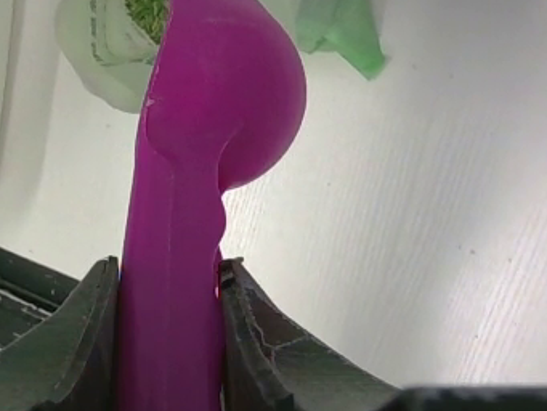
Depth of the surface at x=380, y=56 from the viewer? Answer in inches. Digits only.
18.2
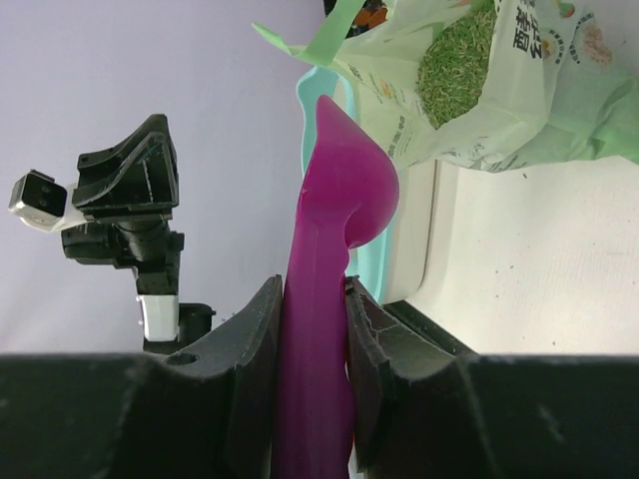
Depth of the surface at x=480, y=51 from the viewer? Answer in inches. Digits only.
14.4
